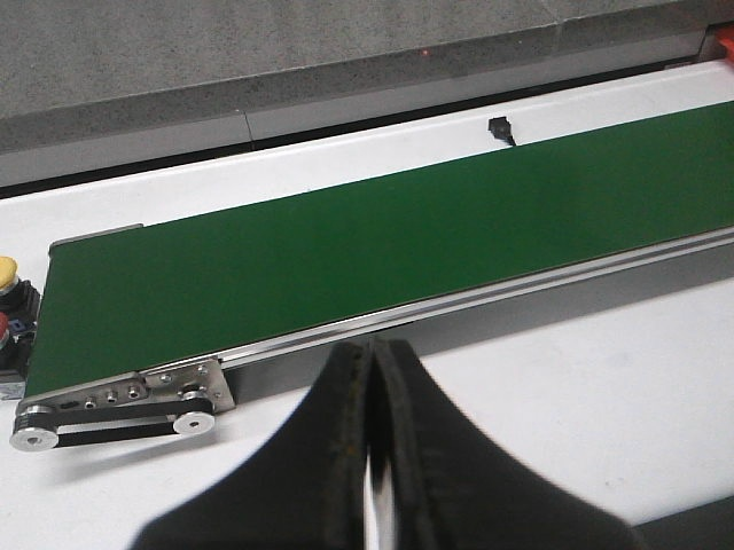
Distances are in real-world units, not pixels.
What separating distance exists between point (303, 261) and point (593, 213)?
236 millimetres

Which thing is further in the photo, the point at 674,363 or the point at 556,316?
the point at 556,316

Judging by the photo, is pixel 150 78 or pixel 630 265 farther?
pixel 150 78

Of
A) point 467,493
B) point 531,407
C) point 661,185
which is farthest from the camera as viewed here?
point 661,185

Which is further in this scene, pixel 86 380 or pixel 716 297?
pixel 716 297

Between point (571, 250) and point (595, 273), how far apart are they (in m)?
0.026

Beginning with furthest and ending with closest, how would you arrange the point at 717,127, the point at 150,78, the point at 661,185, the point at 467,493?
the point at 150,78 > the point at 717,127 > the point at 661,185 > the point at 467,493

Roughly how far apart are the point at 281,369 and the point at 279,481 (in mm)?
396

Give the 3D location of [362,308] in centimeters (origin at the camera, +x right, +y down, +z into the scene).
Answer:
(-0.4, 4.3, 40.6)

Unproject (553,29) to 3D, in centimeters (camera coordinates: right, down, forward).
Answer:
(20.9, -24.9, 63.9)

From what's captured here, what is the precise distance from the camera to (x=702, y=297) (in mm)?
476

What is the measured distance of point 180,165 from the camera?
2.165ft

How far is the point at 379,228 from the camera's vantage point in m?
0.462

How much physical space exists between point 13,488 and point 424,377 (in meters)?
0.424

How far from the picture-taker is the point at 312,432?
0.266 ft

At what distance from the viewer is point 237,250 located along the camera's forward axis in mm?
456

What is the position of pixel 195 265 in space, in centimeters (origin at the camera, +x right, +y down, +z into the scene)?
(-13.7, 1.2, 44.7)

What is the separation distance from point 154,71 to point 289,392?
391 mm

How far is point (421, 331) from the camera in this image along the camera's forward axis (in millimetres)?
472

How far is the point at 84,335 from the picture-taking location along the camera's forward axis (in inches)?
15.99

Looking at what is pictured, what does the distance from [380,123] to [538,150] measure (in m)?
0.231

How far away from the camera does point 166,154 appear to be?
2.136 feet

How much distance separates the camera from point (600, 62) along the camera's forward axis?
0.700 metres
